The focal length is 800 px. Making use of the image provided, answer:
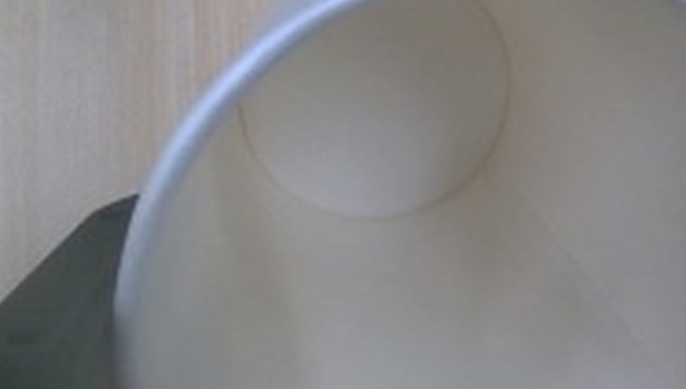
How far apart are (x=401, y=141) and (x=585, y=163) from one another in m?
0.051

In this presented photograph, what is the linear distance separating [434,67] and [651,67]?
0.243ft

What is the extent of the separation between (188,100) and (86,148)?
28 mm

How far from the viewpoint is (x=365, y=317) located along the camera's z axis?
126 millimetres

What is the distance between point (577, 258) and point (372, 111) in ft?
0.194

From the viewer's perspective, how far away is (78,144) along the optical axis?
0.204 metres

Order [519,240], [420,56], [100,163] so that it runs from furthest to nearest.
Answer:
[100,163]
[420,56]
[519,240]

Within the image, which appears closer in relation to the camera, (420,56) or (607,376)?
(607,376)

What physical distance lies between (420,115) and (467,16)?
0.022 metres

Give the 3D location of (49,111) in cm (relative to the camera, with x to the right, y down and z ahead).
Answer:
(-7.4, -2.1, 20.7)

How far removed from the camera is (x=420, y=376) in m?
0.112

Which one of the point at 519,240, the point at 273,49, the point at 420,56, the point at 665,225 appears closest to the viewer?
the point at 273,49

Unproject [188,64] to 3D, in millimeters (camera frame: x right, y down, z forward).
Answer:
(-39, -34, 208)

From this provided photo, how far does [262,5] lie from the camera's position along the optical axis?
0.211 meters

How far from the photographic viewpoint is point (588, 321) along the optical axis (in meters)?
0.109

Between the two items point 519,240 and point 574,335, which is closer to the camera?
point 574,335

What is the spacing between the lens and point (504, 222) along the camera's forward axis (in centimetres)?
14.7

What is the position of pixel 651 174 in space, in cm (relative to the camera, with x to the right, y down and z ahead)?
(3.9, -0.3, 9.8)

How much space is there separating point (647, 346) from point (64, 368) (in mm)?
68

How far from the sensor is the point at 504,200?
0.152 meters

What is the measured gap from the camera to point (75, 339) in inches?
2.69

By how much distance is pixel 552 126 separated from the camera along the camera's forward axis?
0.135 metres

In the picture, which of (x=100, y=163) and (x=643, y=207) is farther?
(x=100, y=163)
